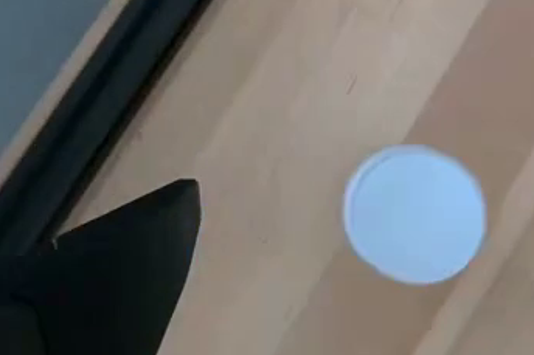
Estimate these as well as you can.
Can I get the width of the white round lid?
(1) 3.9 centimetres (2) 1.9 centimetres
1
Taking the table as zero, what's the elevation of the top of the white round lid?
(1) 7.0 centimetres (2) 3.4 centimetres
1
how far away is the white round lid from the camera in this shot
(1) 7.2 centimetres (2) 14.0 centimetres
2
